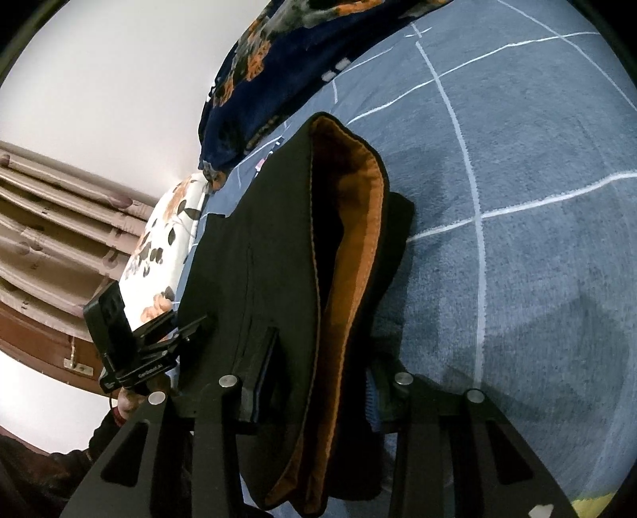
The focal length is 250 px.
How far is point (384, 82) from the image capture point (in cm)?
16.5

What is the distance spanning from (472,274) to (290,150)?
0.10 metres

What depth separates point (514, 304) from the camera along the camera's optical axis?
68 mm

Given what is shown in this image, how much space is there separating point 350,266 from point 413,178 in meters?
0.06

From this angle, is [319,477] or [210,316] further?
[210,316]

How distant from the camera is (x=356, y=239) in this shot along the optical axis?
0.11 metres

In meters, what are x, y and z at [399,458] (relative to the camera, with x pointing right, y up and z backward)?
(0.022, -0.051, -0.049)

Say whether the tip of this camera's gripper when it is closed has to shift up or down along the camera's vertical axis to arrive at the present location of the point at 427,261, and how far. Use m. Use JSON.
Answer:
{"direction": "up", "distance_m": 0.041}

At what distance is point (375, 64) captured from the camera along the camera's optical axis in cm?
18.6

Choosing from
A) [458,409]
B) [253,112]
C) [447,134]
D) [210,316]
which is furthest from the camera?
[253,112]

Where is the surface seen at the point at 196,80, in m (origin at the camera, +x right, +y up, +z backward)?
(-0.301, 0.473, -0.413)

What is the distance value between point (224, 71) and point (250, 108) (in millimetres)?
197

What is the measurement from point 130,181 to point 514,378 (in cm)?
126.8

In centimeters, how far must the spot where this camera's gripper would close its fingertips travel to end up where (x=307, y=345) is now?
3.9

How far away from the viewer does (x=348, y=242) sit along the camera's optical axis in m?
0.11

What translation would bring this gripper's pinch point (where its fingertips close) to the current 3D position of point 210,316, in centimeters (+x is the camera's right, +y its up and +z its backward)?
(-11.7, -1.3, -11.4)

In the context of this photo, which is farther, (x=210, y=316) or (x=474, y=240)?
(x=210, y=316)

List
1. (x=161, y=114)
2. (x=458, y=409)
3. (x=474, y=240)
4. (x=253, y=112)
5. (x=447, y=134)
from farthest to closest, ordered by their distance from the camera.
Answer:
(x=161, y=114) → (x=253, y=112) → (x=447, y=134) → (x=474, y=240) → (x=458, y=409)

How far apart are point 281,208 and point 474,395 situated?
0.366 feet

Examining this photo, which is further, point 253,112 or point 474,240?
point 253,112

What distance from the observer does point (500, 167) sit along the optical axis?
81 millimetres

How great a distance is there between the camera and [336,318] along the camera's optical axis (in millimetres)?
100

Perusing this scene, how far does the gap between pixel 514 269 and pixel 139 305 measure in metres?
0.85

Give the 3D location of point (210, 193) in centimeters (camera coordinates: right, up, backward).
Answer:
(-30.9, 22.4, -63.8)

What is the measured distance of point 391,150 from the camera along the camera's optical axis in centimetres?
13.9

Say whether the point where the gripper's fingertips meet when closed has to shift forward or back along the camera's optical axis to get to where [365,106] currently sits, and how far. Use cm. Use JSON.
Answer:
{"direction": "forward", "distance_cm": 4.6}

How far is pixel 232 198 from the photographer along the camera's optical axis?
0.41 meters
